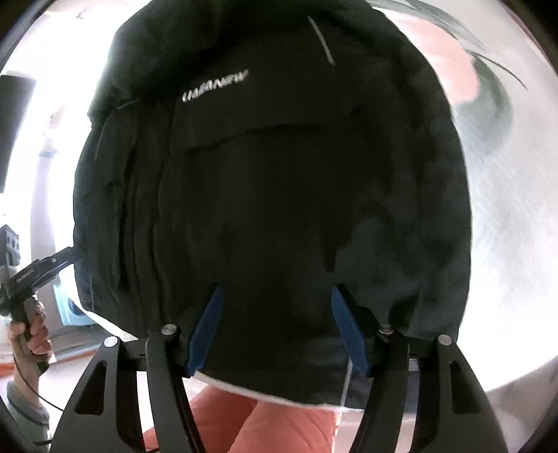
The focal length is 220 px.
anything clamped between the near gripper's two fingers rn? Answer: No, the fingers are apart with nothing clamped between them.
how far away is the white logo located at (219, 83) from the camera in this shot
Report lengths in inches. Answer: 6.5 in
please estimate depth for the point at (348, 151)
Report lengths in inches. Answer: 5.1 in
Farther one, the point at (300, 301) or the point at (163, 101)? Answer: the point at (163, 101)
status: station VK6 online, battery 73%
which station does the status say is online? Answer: Station VK6 is online.
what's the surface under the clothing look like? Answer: It's a white surface with a printed pattern of pink and grey-green leafy or floral shapes.
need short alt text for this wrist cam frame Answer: Open gripper over black garment
